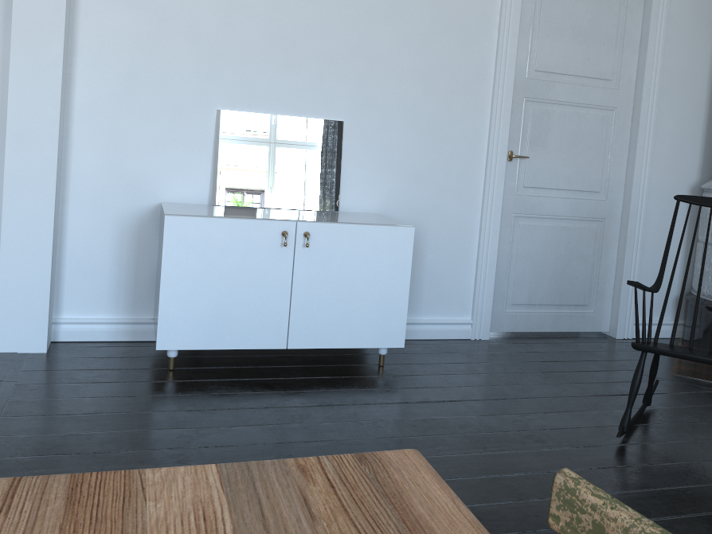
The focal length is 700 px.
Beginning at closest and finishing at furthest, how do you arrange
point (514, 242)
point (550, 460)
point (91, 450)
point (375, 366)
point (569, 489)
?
point (569, 489)
point (91, 450)
point (550, 460)
point (375, 366)
point (514, 242)

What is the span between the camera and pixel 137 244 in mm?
3649

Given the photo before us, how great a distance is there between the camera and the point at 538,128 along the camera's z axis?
14.0 ft

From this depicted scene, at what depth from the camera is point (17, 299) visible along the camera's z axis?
334 cm

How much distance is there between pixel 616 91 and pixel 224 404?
3111 millimetres

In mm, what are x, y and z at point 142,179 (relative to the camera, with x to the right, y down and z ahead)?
(-1098, -452, 3592)

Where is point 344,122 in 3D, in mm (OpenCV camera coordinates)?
(-65, -802, 3847)

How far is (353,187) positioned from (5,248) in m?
1.78

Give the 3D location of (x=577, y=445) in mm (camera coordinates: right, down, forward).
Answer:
(880, 702, 2873)

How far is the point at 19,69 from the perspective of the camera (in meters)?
3.15

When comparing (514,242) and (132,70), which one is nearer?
(132,70)

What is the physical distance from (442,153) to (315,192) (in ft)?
2.63

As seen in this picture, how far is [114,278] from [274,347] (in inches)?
37.5

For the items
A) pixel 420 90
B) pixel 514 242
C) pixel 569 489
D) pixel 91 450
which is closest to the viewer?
pixel 569 489

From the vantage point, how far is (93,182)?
353 centimetres

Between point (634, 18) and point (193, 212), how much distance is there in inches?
157

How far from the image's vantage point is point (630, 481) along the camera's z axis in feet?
8.51

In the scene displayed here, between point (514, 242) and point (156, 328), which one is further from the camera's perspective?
point (514, 242)

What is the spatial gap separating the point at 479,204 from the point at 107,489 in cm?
358

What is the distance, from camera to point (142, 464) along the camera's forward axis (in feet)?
7.94

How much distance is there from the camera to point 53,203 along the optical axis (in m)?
3.31

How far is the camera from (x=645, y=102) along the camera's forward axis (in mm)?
4365
